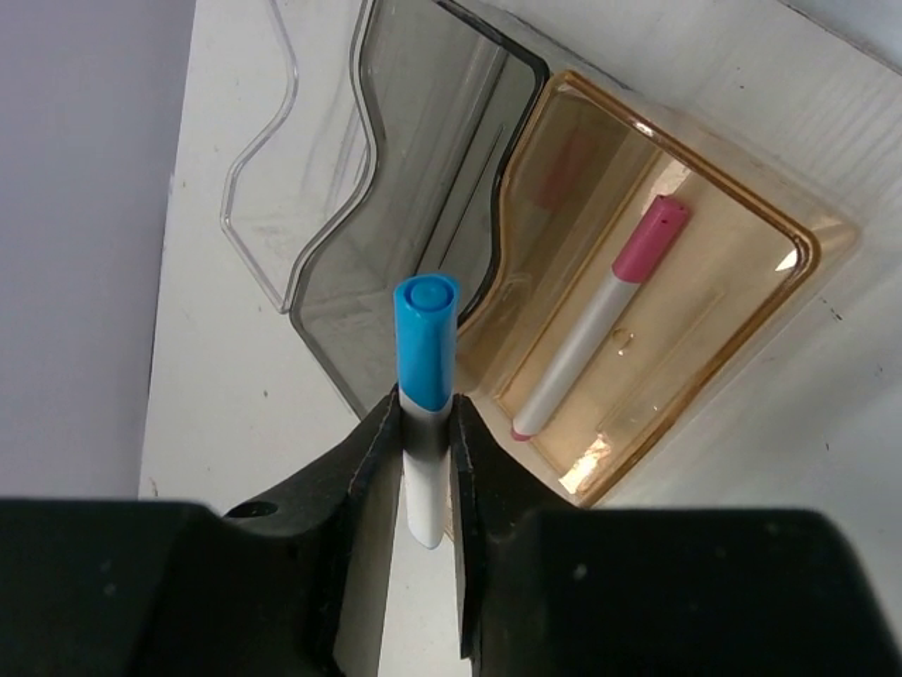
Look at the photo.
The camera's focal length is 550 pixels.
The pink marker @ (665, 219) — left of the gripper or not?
No.
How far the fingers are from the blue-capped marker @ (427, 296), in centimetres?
4.8 cm.
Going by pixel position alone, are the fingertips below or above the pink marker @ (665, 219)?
Below.
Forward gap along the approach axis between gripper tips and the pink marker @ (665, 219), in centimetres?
6.8 cm.
